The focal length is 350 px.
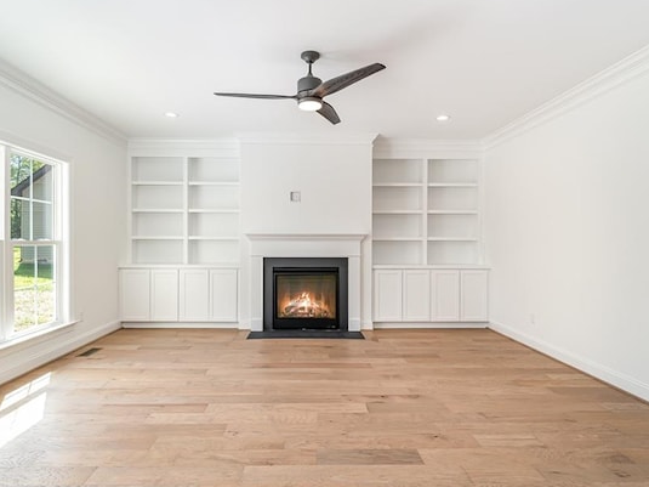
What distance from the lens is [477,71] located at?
2811 mm

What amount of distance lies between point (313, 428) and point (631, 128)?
127 inches

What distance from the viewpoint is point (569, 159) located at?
3412 millimetres

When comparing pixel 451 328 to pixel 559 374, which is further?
pixel 451 328

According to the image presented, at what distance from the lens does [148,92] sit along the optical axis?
3.14 metres

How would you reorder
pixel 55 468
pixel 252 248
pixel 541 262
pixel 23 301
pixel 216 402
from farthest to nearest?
pixel 252 248 > pixel 541 262 > pixel 23 301 > pixel 216 402 > pixel 55 468

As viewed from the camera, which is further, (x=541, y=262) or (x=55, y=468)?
(x=541, y=262)

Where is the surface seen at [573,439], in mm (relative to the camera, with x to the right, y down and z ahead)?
(1475, 1161, 2160)

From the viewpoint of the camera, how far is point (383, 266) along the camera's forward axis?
4743 mm

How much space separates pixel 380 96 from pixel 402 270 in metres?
2.35

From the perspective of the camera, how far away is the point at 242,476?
174 centimetres

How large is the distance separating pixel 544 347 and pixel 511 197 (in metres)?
1.76

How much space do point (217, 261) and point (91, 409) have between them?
2.78 meters

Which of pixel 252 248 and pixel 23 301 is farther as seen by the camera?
pixel 252 248

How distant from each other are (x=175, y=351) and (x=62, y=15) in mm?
3024

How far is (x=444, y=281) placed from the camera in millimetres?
4834

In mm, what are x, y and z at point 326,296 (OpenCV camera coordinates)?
(23, 700, 4629)

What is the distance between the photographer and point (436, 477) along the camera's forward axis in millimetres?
1779

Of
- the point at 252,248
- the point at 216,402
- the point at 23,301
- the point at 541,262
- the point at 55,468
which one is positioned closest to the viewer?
the point at 55,468

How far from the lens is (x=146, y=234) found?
4859 millimetres

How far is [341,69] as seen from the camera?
8.90ft

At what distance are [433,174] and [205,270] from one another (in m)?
3.54

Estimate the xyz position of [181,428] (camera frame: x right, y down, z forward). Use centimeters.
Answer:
(-90, 115, 217)
